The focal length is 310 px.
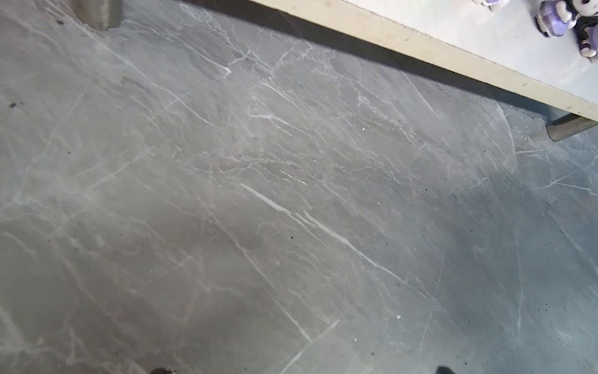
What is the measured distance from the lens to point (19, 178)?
12.9 centimetres

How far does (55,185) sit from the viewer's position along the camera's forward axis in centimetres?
13.4

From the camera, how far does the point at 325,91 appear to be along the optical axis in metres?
0.222

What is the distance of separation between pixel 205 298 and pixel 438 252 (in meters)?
0.169

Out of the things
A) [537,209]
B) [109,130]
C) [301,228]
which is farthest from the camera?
[537,209]

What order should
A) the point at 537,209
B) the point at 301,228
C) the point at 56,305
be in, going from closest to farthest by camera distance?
the point at 56,305 → the point at 301,228 → the point at 537,209

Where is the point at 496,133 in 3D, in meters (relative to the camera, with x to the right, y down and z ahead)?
(0.199, -0.050, 0.314)

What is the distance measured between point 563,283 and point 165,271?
35.8 cm

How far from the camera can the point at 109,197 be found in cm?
14.1

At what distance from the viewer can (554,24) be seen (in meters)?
0.252

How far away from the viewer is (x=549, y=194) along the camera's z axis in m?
0.330

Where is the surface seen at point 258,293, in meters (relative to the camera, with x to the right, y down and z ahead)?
(-0.021, 0.052, 0.158)

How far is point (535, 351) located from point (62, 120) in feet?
1.163

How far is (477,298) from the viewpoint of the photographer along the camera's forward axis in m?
0.232

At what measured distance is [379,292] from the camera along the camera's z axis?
19.3 cm

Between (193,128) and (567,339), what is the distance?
13.97 inches

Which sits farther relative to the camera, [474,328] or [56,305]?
[474,328]

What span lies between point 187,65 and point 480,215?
25.0 cm

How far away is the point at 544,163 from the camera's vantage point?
1.134 feet

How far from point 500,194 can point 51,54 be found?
1.109ft

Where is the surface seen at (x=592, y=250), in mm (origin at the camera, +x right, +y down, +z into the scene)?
(332, 67, 341)

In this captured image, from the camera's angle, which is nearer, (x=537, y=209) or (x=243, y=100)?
(x=243, y=100)

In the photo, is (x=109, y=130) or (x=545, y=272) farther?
(x=545, y=272)
